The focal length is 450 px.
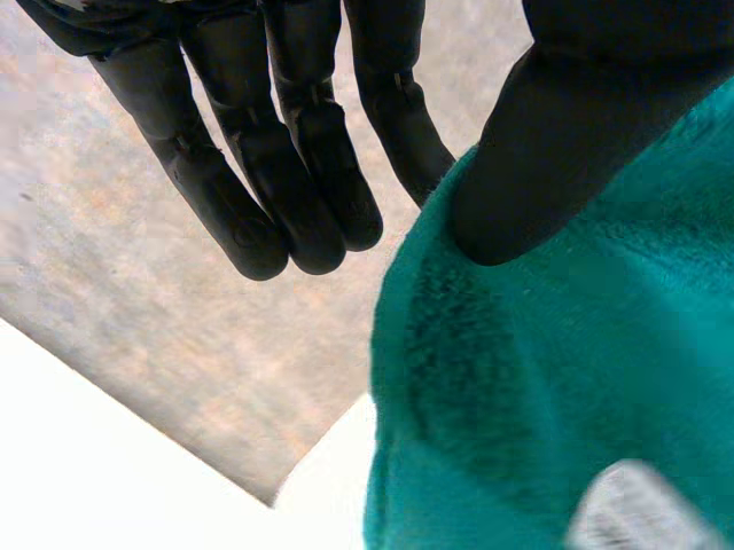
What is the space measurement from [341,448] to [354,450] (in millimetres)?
38

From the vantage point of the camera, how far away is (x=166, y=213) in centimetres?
53.8

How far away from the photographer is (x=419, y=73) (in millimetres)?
584

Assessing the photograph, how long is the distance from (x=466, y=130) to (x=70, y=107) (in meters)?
0.48

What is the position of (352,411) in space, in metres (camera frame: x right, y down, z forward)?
(-0.021, 0.184, 0.623)

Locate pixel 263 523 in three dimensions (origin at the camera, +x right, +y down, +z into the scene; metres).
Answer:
(-0.132, 0.308, 0.563)

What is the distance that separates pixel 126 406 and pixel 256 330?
0.18 m

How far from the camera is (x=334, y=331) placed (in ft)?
2.00

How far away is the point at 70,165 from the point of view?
50.7cm

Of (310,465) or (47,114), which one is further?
(310,465)

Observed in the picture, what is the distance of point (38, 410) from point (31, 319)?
0.398 feet

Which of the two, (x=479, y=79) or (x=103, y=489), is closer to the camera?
(x=103, y=489)

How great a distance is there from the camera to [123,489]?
44.5 centimetres

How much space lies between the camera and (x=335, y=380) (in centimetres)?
62.0

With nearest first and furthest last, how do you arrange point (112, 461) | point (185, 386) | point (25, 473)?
point (25, 473), point (112, 461), point (185, 386)

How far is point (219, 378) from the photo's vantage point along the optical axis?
0.58 meters

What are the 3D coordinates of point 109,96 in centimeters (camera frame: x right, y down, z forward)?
(-29.4, -20.7, 50.8)

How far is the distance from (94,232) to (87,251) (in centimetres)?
2.4

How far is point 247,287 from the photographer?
57.4cm

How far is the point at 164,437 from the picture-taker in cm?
56.2

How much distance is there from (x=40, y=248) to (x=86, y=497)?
0.930 feet

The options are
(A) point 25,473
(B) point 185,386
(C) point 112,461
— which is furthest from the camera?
(B) point 185,386
